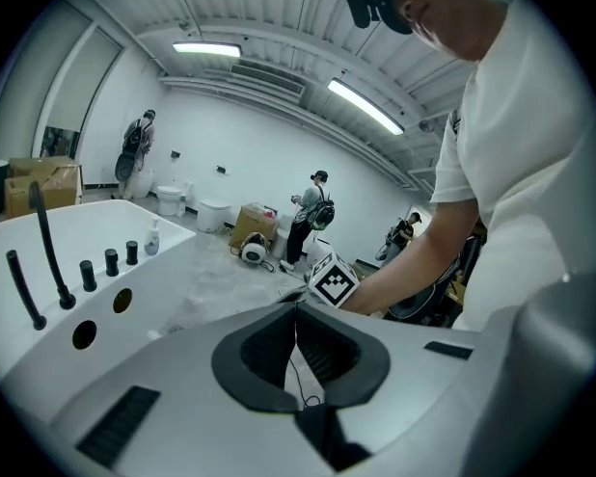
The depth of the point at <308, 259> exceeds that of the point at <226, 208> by 0.75 m.
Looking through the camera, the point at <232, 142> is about 2.38 m away.
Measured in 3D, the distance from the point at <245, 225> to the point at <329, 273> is 2.05 m.
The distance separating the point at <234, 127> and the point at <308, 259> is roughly 3.11 m.
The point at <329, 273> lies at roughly 0.24 m from the camera.
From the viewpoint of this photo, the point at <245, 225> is 2.09 m away.
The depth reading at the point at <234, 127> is 2.30 m.
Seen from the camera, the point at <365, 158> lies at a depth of 2.75 m.
